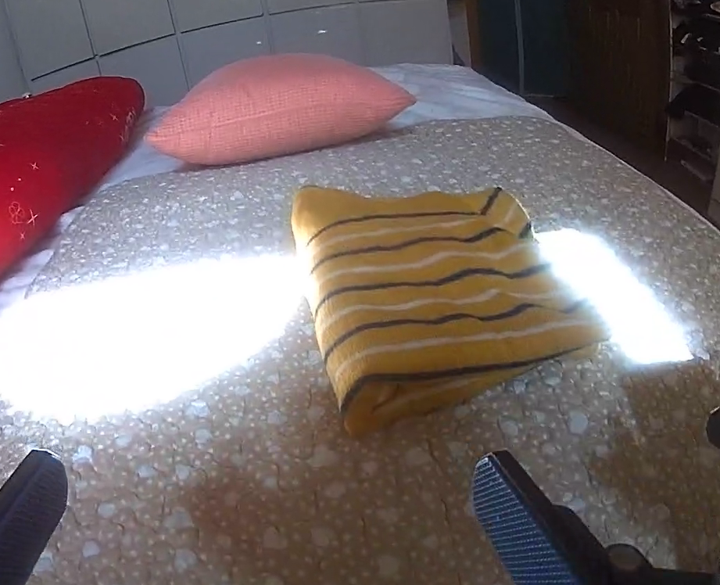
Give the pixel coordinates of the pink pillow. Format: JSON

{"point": [276, 109]}

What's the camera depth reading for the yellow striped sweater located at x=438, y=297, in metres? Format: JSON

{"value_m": 0.330}

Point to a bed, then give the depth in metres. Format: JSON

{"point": [276, 571], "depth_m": 0.223}

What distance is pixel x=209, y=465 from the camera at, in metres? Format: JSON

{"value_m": 0.284}

